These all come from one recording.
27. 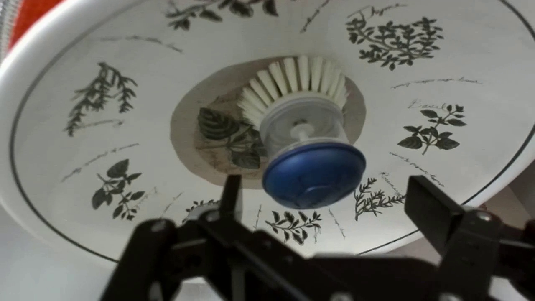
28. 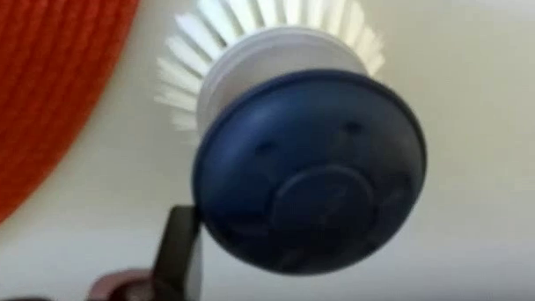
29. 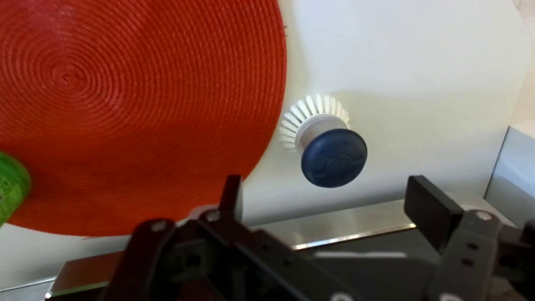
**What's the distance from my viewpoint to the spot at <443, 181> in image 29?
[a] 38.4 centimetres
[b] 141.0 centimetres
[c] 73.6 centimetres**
[a]

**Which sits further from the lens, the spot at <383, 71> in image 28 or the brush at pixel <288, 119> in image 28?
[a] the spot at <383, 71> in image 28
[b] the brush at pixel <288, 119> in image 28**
[a]

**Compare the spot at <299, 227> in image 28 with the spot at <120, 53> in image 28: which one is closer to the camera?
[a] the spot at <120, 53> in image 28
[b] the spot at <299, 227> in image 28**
[b]

